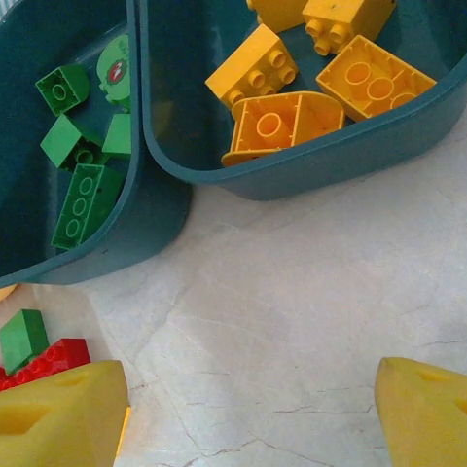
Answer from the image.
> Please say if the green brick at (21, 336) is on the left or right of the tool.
Left, as far as I can tell.
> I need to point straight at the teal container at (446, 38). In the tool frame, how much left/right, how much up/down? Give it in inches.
Go 4.0in to the right and 3.0in up.
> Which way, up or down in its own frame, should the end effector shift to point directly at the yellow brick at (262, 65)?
Shift up.
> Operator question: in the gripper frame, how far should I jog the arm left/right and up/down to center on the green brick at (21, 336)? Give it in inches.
It's 6.6in to the left and 4.7in down.
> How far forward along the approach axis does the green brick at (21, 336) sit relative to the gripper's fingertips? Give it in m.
Roughly 0.151m ahead of the tips.
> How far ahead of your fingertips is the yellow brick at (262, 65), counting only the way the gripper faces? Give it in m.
About 0.172m along the axis.
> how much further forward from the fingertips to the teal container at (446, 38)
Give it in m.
Looks like 0.152m.
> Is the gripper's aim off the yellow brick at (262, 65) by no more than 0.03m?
No
